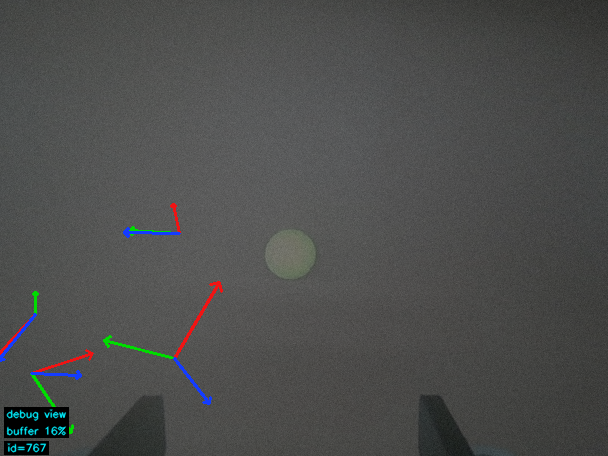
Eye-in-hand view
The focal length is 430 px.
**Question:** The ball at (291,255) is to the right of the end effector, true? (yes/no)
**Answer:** No

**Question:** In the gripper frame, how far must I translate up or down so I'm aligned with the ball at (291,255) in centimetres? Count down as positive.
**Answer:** -0.8

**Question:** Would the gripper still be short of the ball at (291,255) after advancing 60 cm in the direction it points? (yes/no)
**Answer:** No

